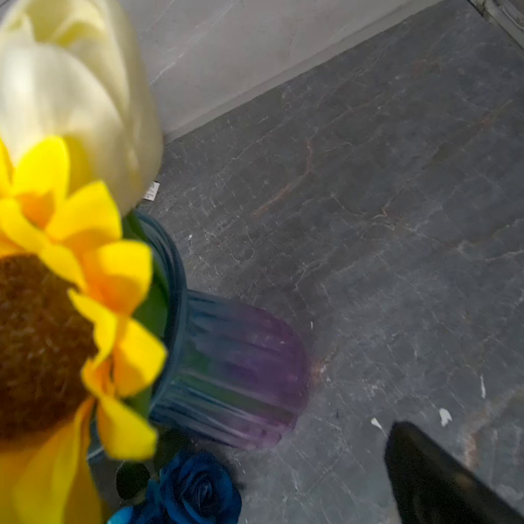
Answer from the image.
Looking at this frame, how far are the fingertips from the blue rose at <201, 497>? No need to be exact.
About 216 millimeters

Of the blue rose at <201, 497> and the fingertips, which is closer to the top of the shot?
The fingertips

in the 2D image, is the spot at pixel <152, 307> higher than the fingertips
Yes

